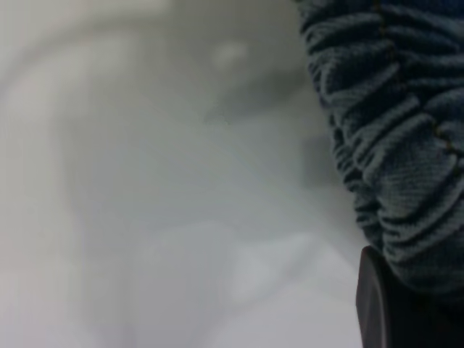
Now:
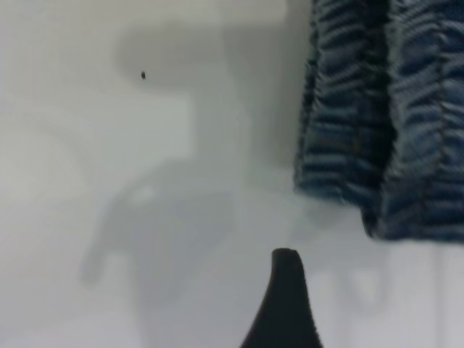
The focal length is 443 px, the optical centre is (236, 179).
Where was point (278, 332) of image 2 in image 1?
on the gripper
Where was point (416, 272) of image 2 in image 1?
out of view
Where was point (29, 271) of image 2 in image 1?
out of view
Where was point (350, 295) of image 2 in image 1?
out of view
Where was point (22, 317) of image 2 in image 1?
out of view
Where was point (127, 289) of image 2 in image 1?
out of view
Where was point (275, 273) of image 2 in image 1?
on the gripper
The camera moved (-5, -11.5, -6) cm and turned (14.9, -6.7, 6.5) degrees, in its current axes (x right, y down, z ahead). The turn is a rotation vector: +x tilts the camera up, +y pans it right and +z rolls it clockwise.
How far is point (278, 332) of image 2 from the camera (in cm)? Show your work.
Match in image 1: it moves with the camera, so can't triangulate
Depth ≈ 8.5 cm
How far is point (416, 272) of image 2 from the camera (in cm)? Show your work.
Match in image 1: out of view, so can't triangulate
Depth ≈ 27.5 cm
